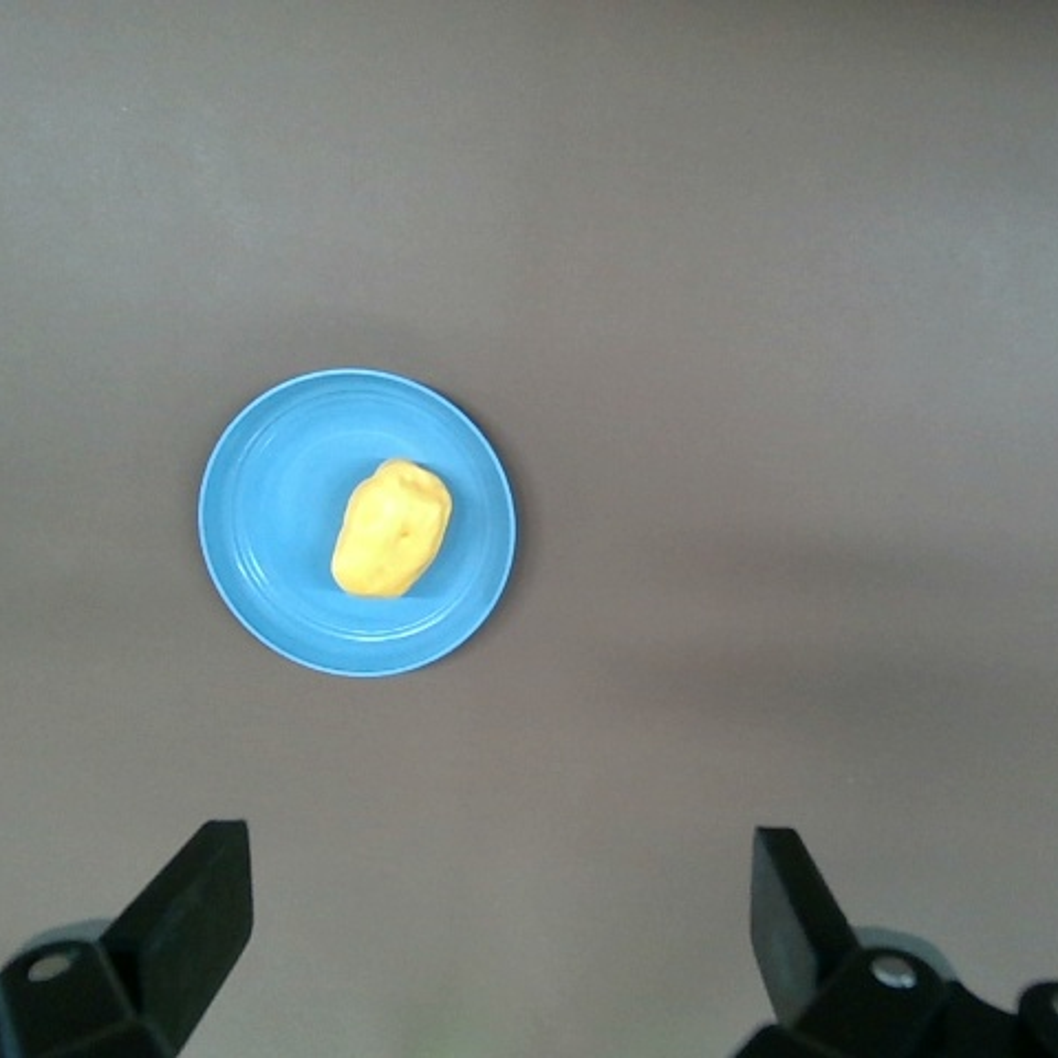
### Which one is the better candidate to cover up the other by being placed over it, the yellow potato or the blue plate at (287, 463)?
The blue plate.

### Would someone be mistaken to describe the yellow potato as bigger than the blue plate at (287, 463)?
Yes.

